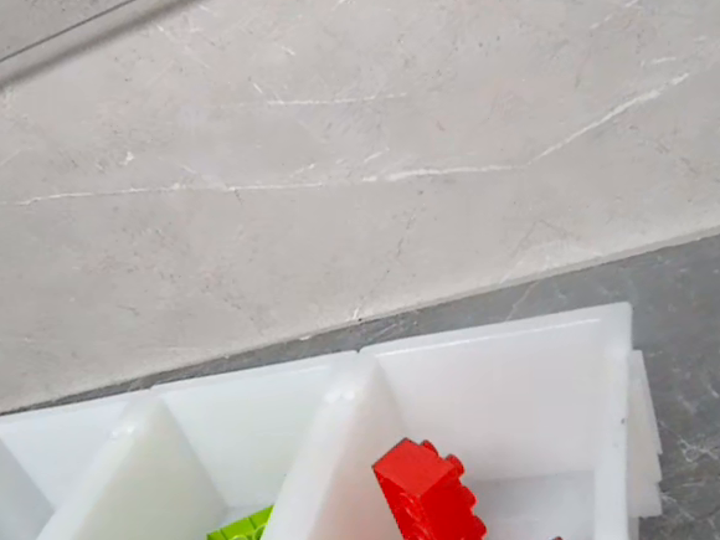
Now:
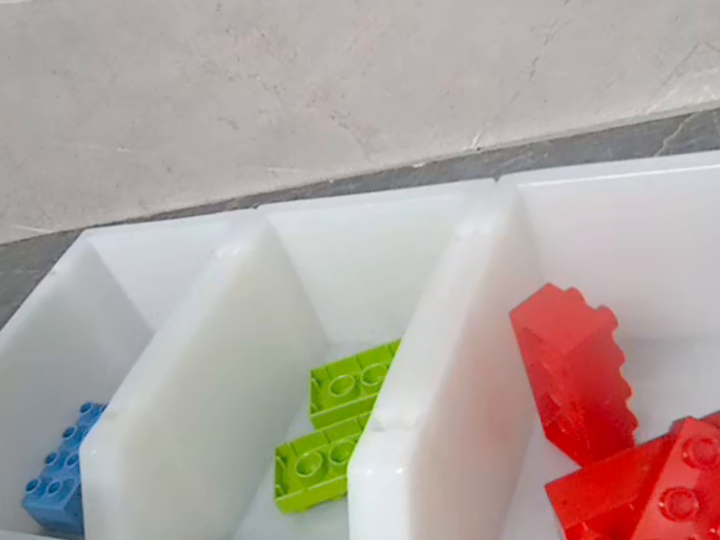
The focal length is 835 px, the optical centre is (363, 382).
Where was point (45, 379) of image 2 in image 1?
out of view
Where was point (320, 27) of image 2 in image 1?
[209, 223]
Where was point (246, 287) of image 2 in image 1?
[141, 462]
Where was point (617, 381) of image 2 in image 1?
[471, 520]
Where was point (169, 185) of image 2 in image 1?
[74, 370]
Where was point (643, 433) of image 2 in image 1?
out of view
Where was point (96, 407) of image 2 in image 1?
out of view
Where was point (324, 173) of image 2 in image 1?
[221, 349]
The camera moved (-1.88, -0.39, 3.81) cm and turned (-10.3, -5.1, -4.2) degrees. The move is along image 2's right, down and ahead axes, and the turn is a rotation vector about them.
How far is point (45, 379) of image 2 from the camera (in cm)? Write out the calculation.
Same point in image 1: out of view, so can't triangulate
Depth ≈ 42.5 cm
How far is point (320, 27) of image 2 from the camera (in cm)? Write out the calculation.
Same point in image 1: (209, 223)
Lens distortion: small, but non-square pixels can throw off triangulation
Depth ≈ 53.0 cm
